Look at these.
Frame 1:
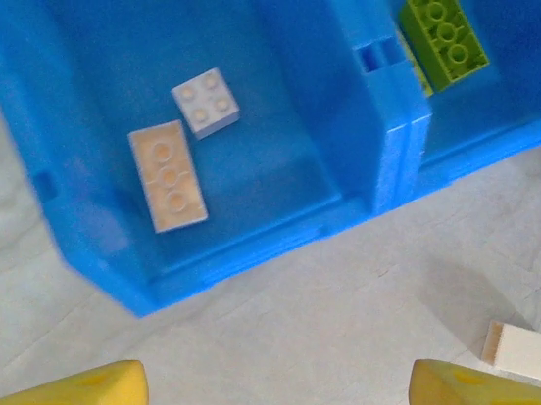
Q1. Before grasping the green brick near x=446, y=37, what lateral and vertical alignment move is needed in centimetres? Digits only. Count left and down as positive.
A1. -11.9, -8.0

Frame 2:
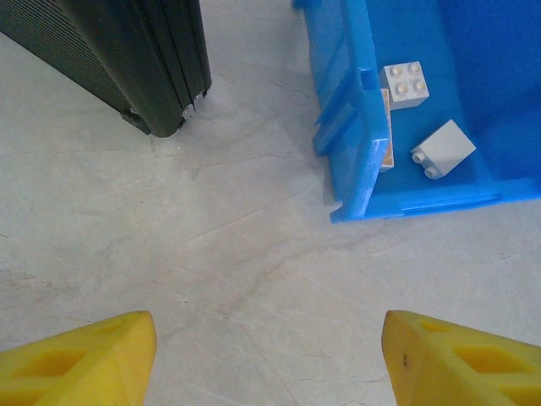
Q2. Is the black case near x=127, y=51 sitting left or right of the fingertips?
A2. left

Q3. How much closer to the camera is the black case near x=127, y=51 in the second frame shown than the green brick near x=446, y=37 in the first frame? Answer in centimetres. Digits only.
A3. 11.5

